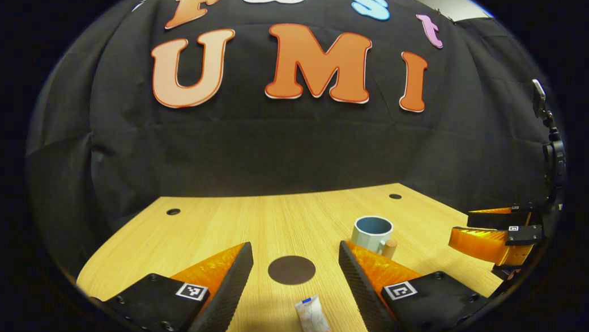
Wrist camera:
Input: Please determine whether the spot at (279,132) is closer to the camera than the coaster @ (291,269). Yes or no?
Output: no
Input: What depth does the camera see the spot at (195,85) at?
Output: 50.3 cm, roughly.
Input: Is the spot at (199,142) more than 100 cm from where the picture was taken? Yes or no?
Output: no
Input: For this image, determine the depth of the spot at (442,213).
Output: It's 45.6 cm away.
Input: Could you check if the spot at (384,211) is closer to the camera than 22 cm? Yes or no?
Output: no
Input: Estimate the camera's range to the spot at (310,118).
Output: Approximately 62.8 cm.
